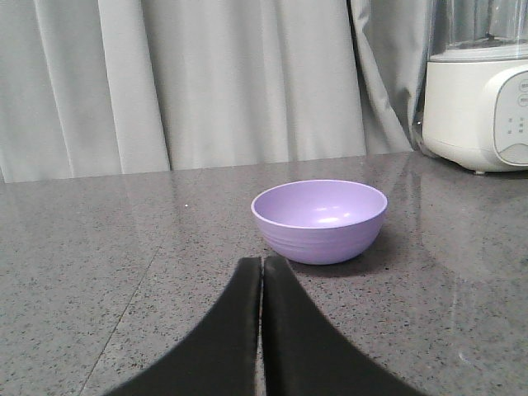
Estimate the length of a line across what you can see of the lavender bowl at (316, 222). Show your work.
True span ~ 11.4 cm
Edge pixels: (256, 222), (382, 222)
Apparent span = 382 - 256 = 126 px
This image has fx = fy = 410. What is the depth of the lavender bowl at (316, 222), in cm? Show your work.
Depth = focal length * true span / apparent span = 410 * 11.4 / 126 = 37.1 cm
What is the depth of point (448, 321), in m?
0.303
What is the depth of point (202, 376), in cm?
6.2
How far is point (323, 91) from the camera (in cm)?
75.4
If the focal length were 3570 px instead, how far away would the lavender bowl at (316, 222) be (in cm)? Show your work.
Depth = focal length * true span / apparent span = 3570 * 11.4 / 126 = 323.0 cm
